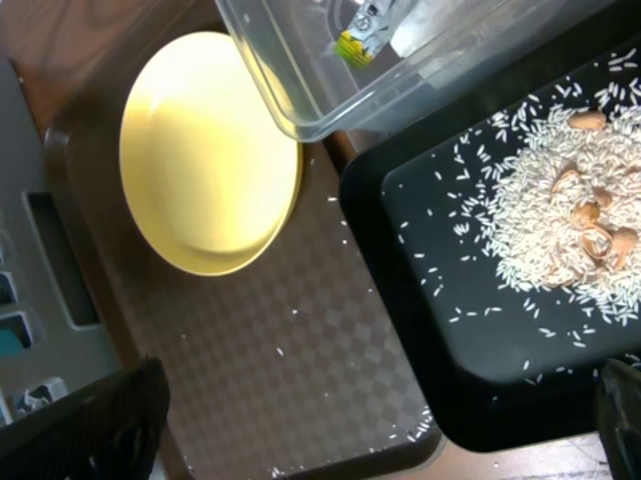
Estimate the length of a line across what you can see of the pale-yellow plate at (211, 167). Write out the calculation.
Real size ≈ 17.8 cm
Edge pixels: (144, 68), (259, 253)
Size in the image = √((259 − 144)² + (253 − 68)²) = 218 px
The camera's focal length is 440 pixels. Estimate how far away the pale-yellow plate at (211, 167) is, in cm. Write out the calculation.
Distance = focal length × real size / size in the image = 440 × 17.8 / 218 = 35.9 cm
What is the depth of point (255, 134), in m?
0.33
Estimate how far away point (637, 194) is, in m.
0.23
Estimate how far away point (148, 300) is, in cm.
40.4
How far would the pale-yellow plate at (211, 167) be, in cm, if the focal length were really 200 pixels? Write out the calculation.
Distance = focal length × real size / size in the image = 200 × 17.8 / 218 = 16.3 cm
